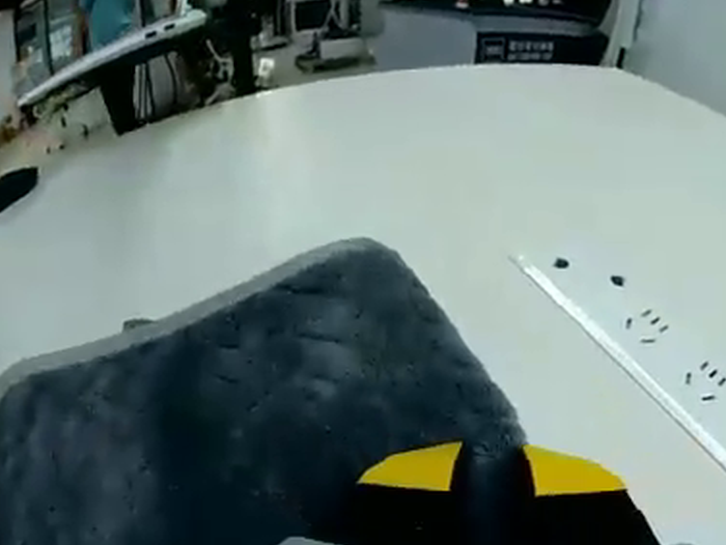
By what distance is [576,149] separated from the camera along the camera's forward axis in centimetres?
32.6

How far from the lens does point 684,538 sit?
8.7cm

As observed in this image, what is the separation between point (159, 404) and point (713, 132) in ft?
2.157

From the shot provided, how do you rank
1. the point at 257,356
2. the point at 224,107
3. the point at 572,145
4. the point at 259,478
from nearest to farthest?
1. the point at 259,478
2. the point at 257,356
3. the point at 572,145
4. the point at 224,107

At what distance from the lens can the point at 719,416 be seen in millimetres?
117

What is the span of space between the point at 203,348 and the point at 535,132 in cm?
35.5

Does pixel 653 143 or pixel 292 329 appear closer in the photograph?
pixel 292 329

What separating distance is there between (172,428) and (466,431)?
3.86 inches

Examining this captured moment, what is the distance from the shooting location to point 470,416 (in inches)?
4.66

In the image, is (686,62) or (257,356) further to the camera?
(686,62)

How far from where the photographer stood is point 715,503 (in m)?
0.091

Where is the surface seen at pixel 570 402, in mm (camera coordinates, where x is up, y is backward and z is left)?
(-54, -142, -80)

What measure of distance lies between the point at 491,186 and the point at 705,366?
190mm

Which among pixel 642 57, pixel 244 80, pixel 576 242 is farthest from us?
pixel 642 57

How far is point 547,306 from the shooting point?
184 millimetres

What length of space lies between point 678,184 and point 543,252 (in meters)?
0.187

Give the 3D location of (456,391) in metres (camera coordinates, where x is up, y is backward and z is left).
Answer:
(-0.039, -0.125, -0.029)

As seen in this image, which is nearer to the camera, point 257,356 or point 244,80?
point 257,356

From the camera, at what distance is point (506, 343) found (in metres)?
0.171

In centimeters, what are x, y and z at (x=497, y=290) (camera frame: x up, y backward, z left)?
(-0.9, -19.6, -6.7)

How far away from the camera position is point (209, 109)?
1.664ft

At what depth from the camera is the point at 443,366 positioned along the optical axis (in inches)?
5.15

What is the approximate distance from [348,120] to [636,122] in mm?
346
